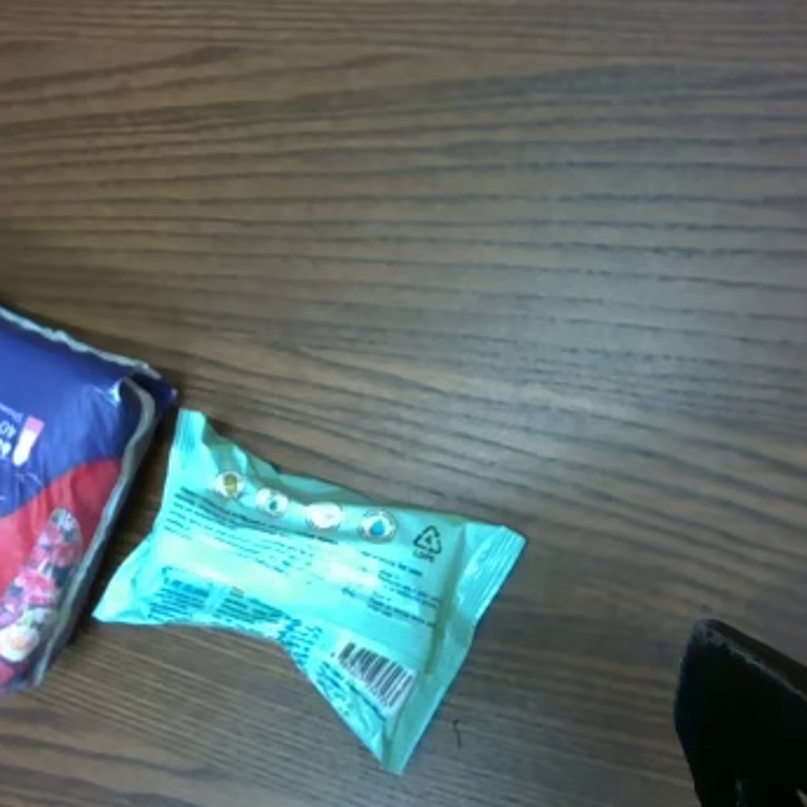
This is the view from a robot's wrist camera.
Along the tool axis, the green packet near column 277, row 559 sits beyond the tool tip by 13.6 centimetres.
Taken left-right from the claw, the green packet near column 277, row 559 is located 1.0 centimetres to the left.
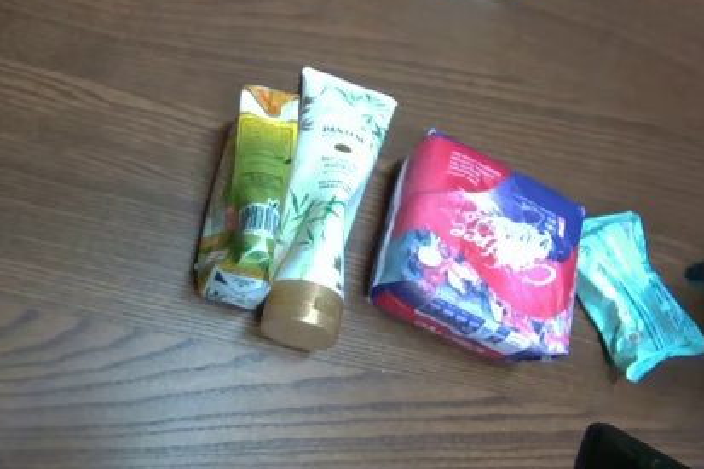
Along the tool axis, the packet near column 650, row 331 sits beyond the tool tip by 27.6 centimetres.
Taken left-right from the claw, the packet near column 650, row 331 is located 28.2 centimetres to the right.
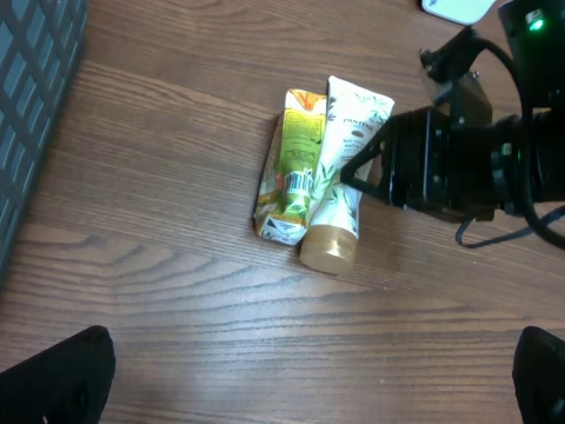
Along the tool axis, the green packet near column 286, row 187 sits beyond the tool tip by 21.7 centimetres.
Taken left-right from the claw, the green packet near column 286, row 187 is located 1.7 centimetres to the left.
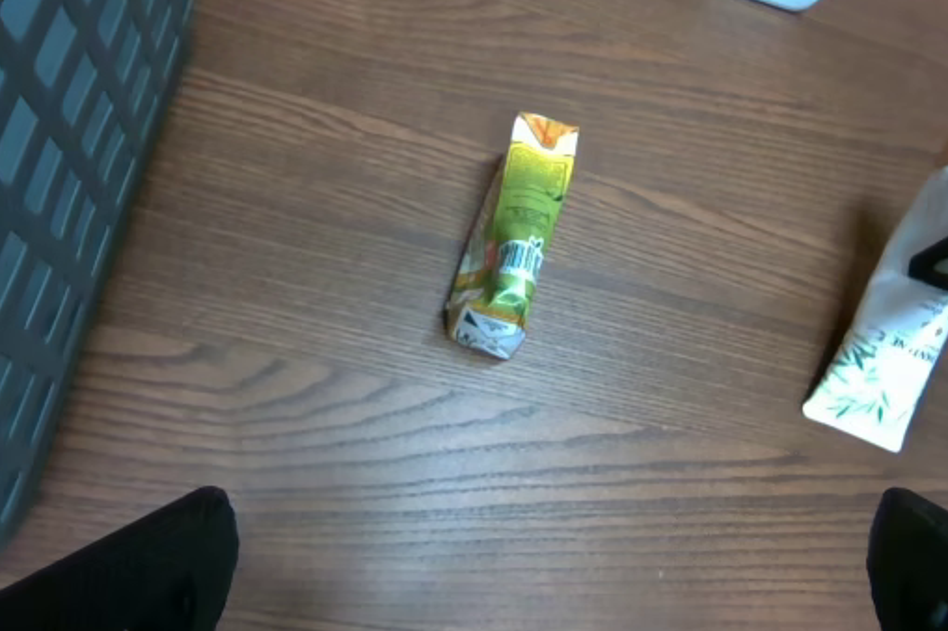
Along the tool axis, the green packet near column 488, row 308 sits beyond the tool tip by 20.7 centimetres.
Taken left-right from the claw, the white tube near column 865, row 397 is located 21.2 centimetres to the right.
